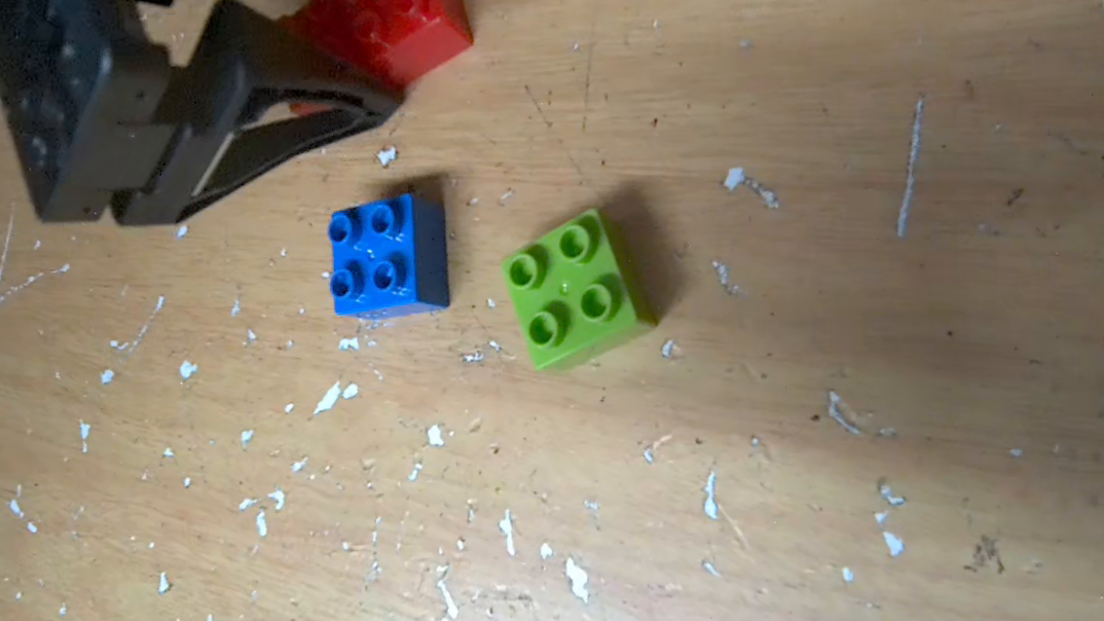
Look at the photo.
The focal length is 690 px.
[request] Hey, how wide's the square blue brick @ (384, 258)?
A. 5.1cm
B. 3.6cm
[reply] B
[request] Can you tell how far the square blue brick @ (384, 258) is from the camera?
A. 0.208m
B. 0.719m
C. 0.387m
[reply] A
